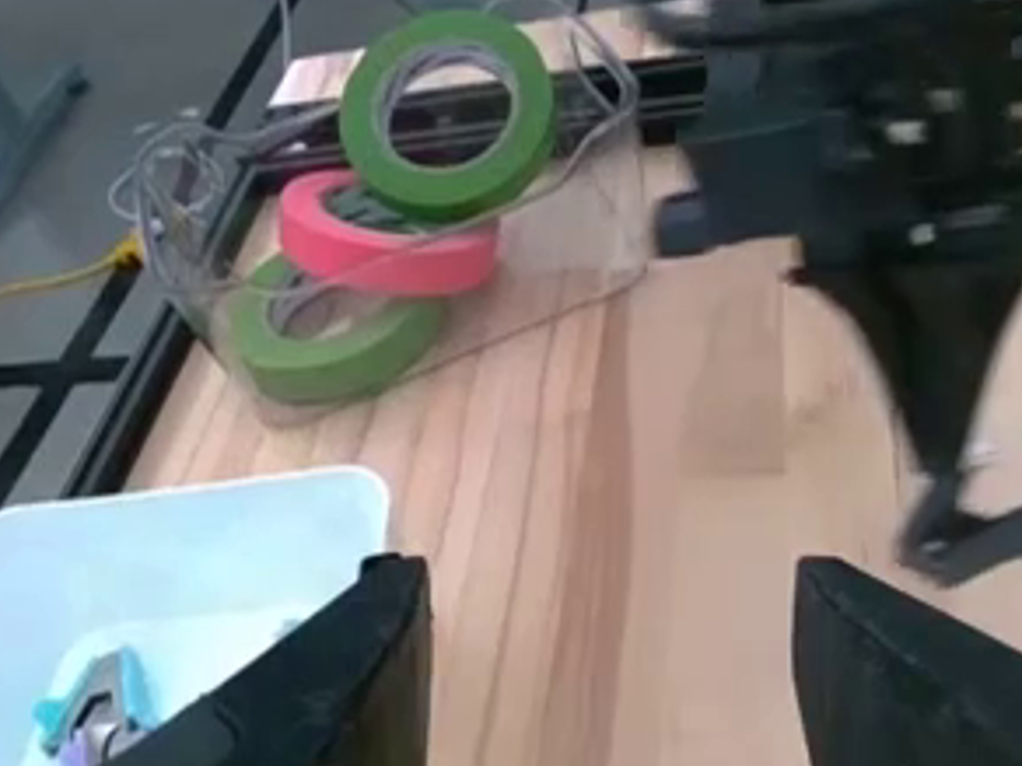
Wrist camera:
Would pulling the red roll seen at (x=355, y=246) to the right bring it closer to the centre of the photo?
yes
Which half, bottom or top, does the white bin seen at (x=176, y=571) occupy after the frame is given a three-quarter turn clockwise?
bottom
